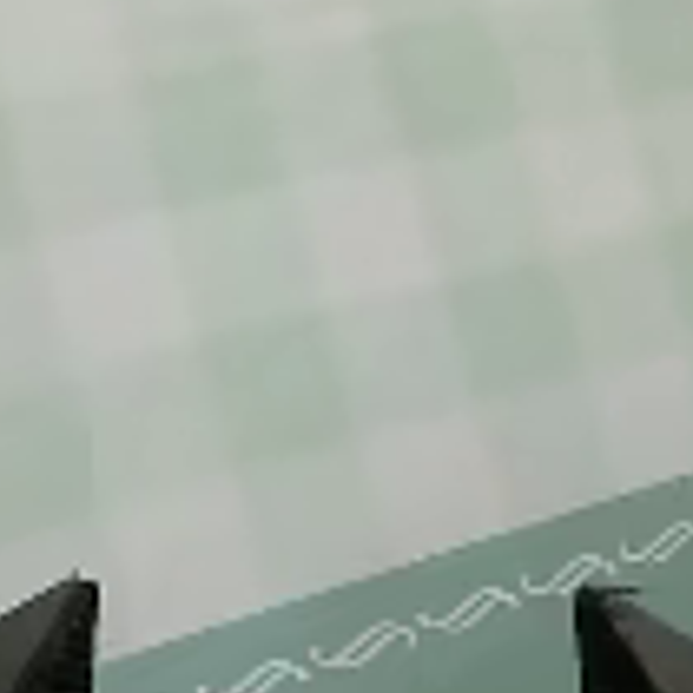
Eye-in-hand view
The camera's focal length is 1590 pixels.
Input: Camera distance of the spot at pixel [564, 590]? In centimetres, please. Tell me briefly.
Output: Roughly 46.9 cm.
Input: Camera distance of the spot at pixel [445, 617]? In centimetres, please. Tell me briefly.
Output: Roughly 45.5 cm.
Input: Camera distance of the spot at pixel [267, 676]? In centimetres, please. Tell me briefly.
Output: Roughly 43.5 cm.
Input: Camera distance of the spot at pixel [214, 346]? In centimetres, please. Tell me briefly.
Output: Roughly 44.4 cm.
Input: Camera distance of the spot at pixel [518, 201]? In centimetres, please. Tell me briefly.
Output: Roughly 48.2 cm.
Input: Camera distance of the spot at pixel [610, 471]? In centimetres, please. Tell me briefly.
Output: Roughly 48.0 cm.
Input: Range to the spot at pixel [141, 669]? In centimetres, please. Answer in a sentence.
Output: Its depth is about 42.4 cm.
